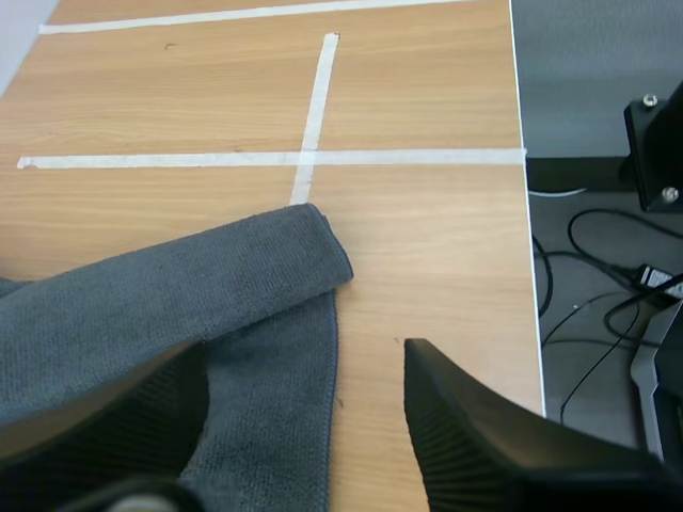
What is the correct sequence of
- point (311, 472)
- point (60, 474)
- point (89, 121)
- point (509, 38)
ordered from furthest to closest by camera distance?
point (89, 121), point (509, 38), point (311, 472), point (60, 474)

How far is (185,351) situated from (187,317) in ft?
0.379

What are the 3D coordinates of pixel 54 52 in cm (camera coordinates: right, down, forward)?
(-28.1, -19.2, 39.3)

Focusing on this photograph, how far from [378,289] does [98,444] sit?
0.605ft

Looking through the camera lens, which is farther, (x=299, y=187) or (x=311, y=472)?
(x=299, y=187)

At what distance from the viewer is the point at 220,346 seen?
0.229m

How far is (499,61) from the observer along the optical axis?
305mm

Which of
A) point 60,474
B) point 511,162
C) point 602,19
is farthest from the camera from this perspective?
point 602,19

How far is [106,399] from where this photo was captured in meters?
0.076

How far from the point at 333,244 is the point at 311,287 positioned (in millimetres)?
26

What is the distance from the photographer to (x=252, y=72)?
1.120 ft

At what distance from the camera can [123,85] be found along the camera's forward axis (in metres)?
0.359

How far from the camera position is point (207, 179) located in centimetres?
29.9

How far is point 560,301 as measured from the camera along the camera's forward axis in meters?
0.934

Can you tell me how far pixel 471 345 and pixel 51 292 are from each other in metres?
0.229

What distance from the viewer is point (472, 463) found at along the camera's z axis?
64 millimetres

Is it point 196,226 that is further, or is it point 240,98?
point 240,98

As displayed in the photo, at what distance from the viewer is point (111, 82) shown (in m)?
0.362

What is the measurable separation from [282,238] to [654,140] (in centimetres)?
23.2

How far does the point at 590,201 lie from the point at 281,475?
3.481 ft

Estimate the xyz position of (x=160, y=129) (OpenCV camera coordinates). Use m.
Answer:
(-0.150, -0.099, 0.328)

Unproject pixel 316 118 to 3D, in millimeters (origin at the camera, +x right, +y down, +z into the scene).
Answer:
(-24, -100, 308)

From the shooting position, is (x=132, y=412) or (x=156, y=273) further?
(x=156, y=273)
